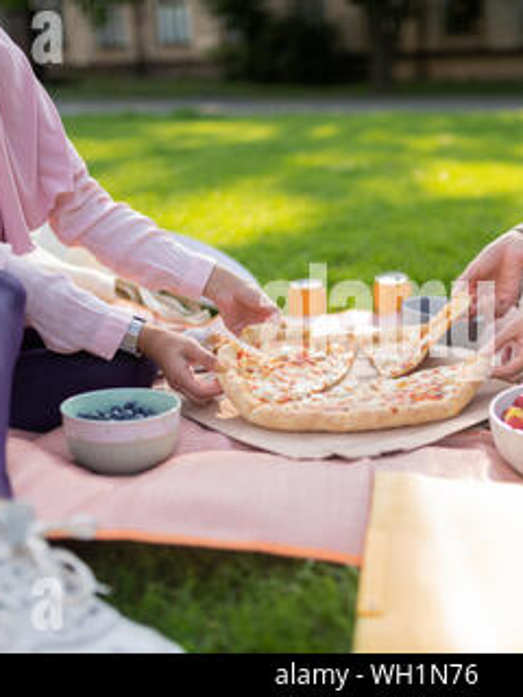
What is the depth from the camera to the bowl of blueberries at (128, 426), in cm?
223.8
